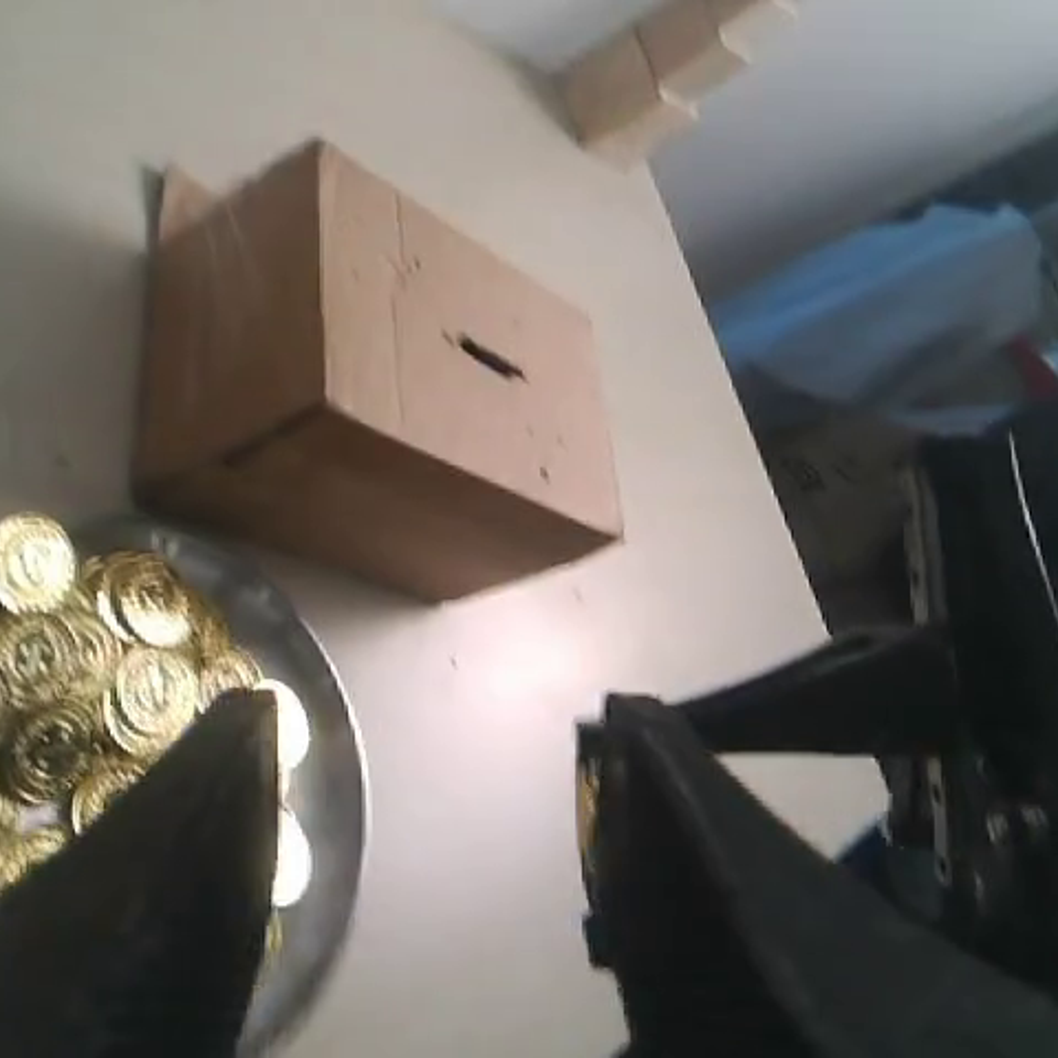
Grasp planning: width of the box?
roughly 0.158 m
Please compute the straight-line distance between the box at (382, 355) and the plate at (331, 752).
roughly 0.163 m
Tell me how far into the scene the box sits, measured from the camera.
roughly 0.402 m
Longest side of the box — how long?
roughly 0.222 m
